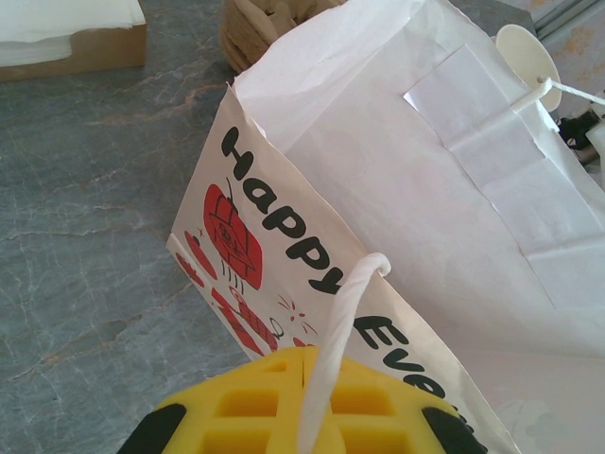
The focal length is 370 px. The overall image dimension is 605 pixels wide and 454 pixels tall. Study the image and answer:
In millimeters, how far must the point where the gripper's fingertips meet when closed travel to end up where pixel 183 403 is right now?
36

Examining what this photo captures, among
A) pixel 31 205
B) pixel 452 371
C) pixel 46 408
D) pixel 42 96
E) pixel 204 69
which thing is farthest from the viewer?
pixel 204 69

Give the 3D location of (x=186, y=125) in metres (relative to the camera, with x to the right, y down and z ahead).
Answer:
(-0.111, -0.102, 0.371)

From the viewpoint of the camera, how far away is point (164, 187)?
347mm

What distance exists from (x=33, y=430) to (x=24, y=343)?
0.205 ft

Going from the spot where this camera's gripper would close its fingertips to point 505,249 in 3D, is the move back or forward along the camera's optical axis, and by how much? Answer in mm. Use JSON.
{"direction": "forward", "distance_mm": 115}

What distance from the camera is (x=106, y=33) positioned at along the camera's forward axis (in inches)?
12.01

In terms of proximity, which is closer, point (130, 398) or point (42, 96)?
point (130, 398)

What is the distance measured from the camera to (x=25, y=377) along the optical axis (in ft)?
0.896

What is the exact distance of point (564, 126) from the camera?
0.273 m

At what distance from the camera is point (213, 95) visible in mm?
391

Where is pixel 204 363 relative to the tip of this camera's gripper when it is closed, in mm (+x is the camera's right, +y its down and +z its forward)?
(-83, 85, 233)

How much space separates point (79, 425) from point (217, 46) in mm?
379

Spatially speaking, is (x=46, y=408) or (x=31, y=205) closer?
(x=46, y=408)

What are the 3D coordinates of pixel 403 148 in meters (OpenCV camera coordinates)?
(0.061, -0.046, 0.216)

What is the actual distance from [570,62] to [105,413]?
3.008ft

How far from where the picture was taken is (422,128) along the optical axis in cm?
20.3

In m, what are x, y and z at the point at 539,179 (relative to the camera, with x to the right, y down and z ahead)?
(0.119, -0.024, 0.182)

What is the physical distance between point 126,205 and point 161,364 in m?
0.141

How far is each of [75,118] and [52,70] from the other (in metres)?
0.043

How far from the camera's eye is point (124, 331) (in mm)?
307

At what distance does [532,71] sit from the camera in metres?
0.336

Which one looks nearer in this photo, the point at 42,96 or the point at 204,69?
the point at 42,96

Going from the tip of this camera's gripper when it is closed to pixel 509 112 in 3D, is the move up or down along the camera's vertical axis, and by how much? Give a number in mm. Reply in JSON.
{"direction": "up", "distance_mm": 89}

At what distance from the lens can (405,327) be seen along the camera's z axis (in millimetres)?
106

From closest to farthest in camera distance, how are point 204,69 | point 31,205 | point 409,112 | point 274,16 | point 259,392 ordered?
1. point 259,392
2. point 409,112
3. point 31,205
4. point 274,16
5. point 204,69

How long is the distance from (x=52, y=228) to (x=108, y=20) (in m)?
0.176
